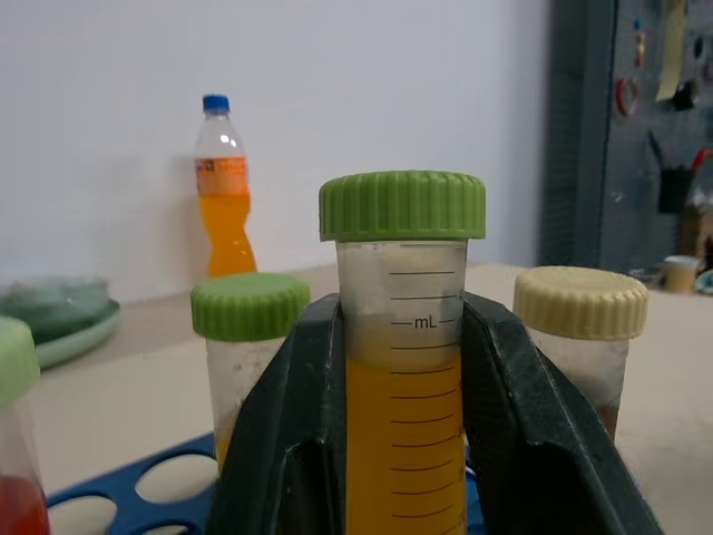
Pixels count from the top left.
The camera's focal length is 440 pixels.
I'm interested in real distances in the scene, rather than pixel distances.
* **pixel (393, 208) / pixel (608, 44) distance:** 112.1 centimetres.
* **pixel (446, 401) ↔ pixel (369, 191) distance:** 4.5 centimetres.
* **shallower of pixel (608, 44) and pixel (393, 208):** Pixel (393, 208).
